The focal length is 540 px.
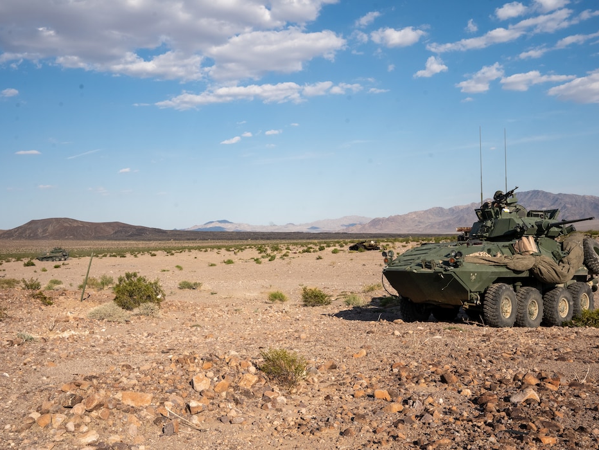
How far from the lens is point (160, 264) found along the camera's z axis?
4021cm

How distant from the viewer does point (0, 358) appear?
26.5 feet

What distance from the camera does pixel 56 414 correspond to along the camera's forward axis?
18.2 feet

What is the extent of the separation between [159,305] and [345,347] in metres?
8.01

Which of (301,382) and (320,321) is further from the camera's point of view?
(320,321)

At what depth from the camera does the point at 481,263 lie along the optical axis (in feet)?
34.8

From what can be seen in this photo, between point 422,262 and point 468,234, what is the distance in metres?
3.33

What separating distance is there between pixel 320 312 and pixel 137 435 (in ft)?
32.6

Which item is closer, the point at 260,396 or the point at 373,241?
the point at 260,396

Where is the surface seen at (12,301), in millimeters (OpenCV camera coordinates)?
(-8153, 2166, 15643)

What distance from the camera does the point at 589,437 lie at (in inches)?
186

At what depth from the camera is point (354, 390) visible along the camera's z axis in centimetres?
652

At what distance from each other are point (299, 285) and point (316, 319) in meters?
9.75

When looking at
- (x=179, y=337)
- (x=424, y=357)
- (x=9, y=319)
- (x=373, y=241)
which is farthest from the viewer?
(x=373, y=241)

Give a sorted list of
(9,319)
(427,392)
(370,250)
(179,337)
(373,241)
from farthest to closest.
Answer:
(373,241) > (370,250) > (9,319) > (179,337) > (427,392)

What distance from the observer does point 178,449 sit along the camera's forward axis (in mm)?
5140

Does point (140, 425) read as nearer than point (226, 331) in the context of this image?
Yes

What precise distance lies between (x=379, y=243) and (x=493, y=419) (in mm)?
52248

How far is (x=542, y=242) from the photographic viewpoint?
40.1 ft

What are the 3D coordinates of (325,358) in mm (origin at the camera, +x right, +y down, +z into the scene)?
(388, 2004, 8149)

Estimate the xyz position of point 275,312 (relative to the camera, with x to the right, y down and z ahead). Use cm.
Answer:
(-62, 232, 1436)

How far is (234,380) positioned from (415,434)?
257 centimetres

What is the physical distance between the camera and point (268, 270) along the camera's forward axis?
3105 centimetres
